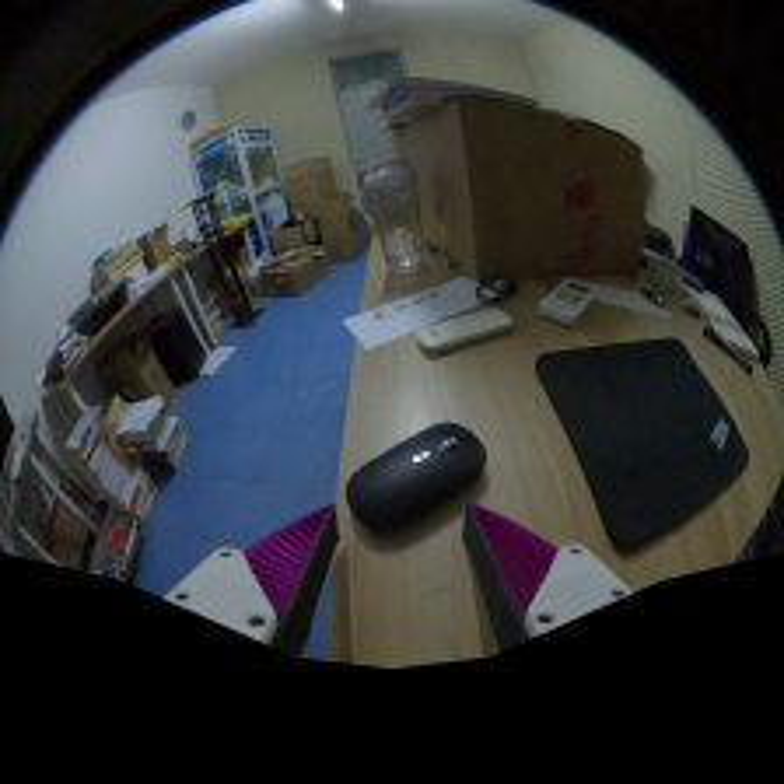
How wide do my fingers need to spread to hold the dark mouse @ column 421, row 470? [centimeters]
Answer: 4.8 cm
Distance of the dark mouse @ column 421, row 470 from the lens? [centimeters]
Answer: 19.4 cm
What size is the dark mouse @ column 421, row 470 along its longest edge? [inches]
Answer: 3.8 in
